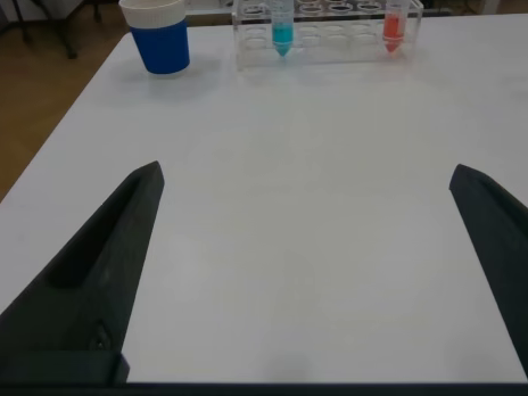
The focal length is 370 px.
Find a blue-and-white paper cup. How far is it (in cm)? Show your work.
Position in the image: (154, 8)
Edges: (132, 33), (185, 30)
Size in pixels = √((185 - 132)² + (33 - 30)²) = 53 px
Actual size ≈ 6.4 cm
Distance from the camera = focal length · actual size / size in pixels = 370 · 6.4 / 53 = 44.7 cm
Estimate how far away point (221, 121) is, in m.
0.408
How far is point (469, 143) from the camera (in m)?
0.366
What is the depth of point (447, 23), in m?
0.599
